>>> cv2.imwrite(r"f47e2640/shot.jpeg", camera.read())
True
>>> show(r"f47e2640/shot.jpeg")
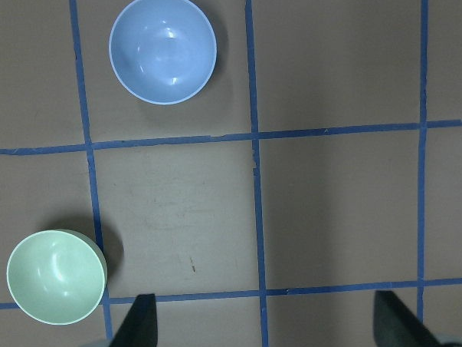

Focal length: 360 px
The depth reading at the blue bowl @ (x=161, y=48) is 48.7 cm.
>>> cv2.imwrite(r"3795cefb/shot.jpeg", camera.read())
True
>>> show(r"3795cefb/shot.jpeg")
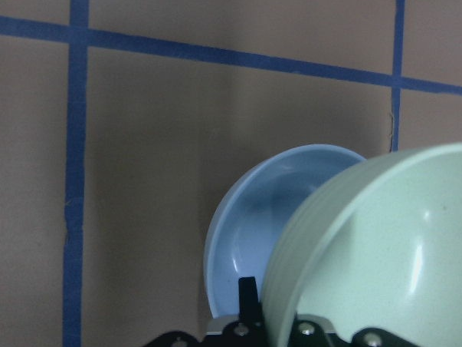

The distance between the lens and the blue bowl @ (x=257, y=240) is 23.9 cm.
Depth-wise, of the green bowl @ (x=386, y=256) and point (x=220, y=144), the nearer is the green bowl @ (x=386, y=256).
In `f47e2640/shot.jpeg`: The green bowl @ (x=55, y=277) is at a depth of 53.5 cm.
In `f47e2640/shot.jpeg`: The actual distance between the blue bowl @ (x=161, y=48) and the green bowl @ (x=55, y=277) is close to 37.0 cm.
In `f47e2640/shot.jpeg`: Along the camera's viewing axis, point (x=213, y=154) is 51.7 cm out.
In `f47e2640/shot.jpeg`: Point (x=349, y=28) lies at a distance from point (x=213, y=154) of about 25.7 cm.
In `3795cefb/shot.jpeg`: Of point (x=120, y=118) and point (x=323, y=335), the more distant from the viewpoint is point (x=120, y=118).
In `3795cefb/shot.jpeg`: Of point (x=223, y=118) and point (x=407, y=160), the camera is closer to point (x=407, y=160).
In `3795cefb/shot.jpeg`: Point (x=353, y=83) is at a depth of 27.5 cm.
